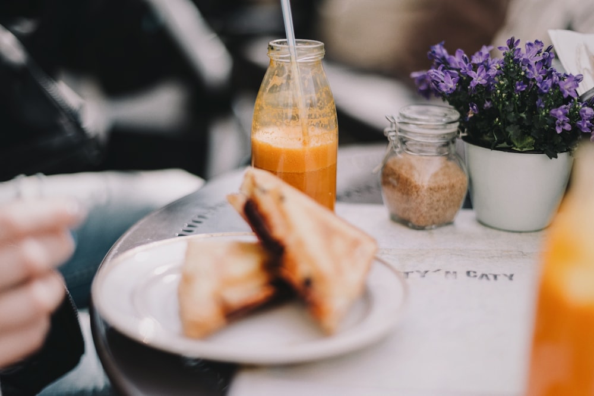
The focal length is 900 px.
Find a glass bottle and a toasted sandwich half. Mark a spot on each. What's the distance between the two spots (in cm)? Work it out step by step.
Glass bottle: pixel (297, 120), depth ≈ 73.5 cm
Toasted sandwich half: pixel (307, 244), depth ≈ 56.7 cm
Gap across the image ≈ 9.2 cm
Depth gap = 73.5 − 56.7 = 16.8 cm
Straight-line distance = √(gap across the image² + depth gap²) = √(9.2² + 16.8²) = 19.2 cm
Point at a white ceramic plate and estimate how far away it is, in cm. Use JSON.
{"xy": [246, 337], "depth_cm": 57.7}
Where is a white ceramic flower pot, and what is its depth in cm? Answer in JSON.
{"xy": [516, 187], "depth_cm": 73.3}
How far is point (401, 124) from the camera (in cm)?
75.0
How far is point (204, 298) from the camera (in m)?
0.565
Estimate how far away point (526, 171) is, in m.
0.725
